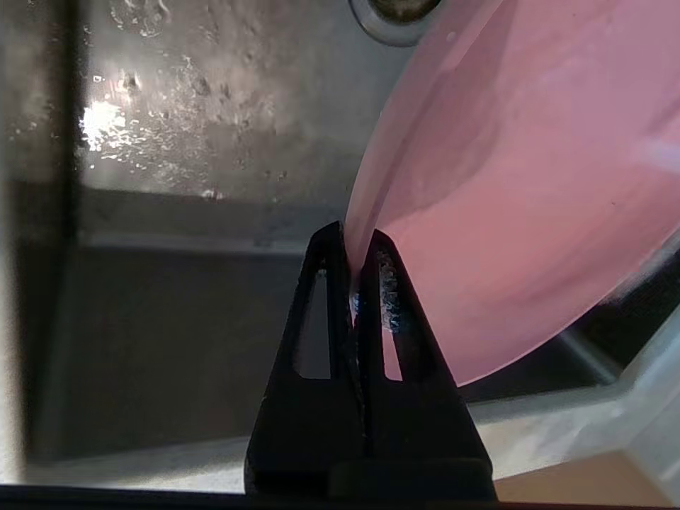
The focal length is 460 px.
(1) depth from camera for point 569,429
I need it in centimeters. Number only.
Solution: 45.5
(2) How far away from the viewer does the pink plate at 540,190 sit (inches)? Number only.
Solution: 7.2
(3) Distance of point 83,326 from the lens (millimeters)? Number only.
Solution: 300
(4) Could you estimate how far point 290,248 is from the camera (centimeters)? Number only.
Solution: 46.1
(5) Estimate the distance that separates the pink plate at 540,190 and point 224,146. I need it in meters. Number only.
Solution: 0.274
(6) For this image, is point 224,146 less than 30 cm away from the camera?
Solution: No
